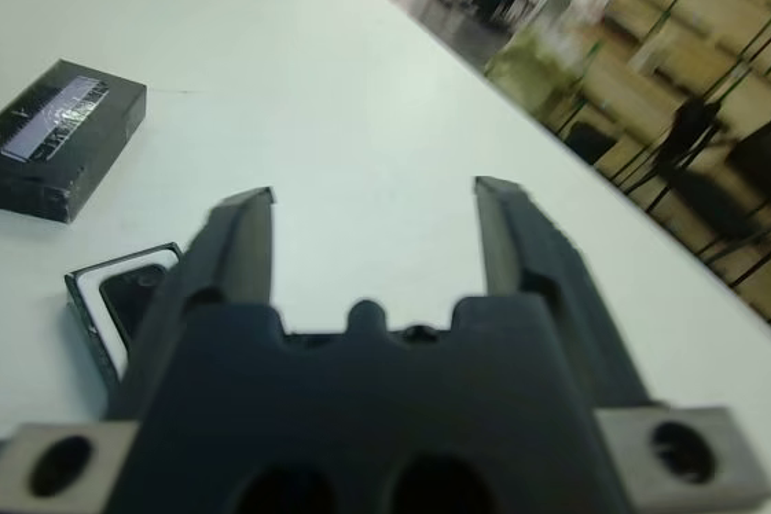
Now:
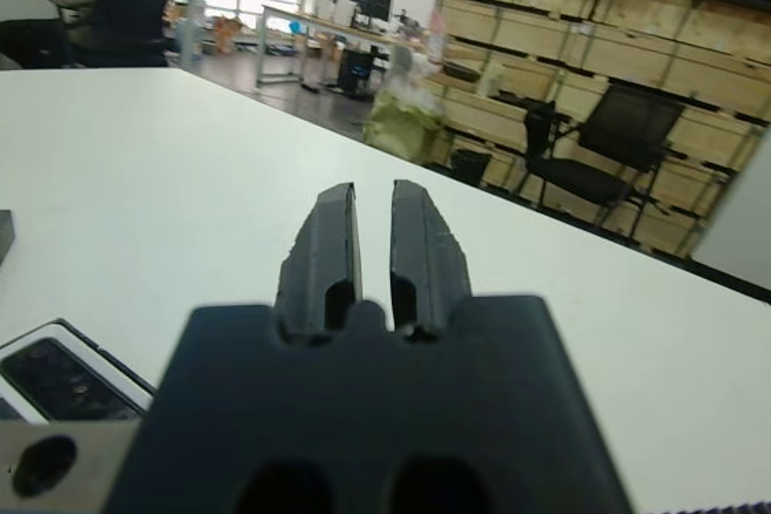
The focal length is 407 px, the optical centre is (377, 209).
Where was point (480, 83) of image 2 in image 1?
[637, 53]
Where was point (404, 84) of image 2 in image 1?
[551, 28]
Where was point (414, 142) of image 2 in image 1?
[536, 97]
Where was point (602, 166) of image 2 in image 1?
[739, 196]
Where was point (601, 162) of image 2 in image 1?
[740, 191]
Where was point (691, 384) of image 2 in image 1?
out of view
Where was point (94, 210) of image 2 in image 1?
[224, 105]
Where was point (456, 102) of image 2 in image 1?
[601, 68]
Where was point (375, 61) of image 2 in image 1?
out of view
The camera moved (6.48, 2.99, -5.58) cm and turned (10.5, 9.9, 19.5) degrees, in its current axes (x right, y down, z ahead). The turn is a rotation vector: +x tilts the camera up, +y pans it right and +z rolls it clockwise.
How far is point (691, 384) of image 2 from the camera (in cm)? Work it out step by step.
Match in image 1: out of view, so can't triangulate
Depth: about 34.8 cm
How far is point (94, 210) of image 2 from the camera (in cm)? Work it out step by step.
Match in image 1: (224, 105)
Lens distortion: small
Without the rotation = (224, 105) rotated by (-10.5, -9.9, -19.5) degrees = (126, 248)
Shift in y = 248 - 210 = 38 px
Pixels from centre = 248 - 209 = 39 px
Depth = (focal length * move down - pixels from centre * move ahead) / shift = (407 * 2.99 - 39 * (-5.58)) / 38 = (1216.93 - (-217.62)) / 38 = 1434.55 / 38 = 37.8 cm
